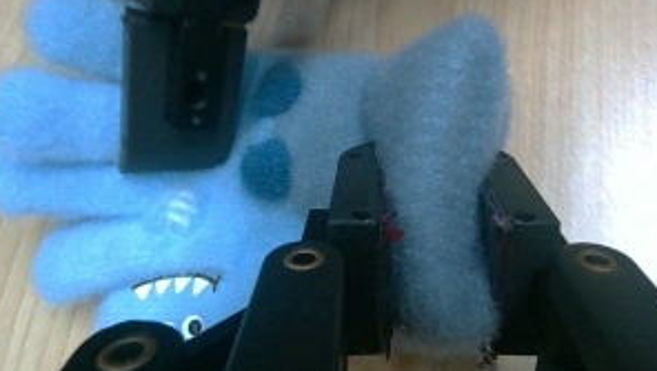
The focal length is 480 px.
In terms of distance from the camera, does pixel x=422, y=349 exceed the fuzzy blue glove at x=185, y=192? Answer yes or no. No
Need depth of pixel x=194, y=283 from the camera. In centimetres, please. 10.4 centimetres
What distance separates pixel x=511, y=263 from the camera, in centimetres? 7.1 centimetres
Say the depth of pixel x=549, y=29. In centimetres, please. 12.8 centimetres
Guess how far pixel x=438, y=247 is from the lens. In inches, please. 3.0 inches
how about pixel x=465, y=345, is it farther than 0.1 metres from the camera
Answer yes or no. No
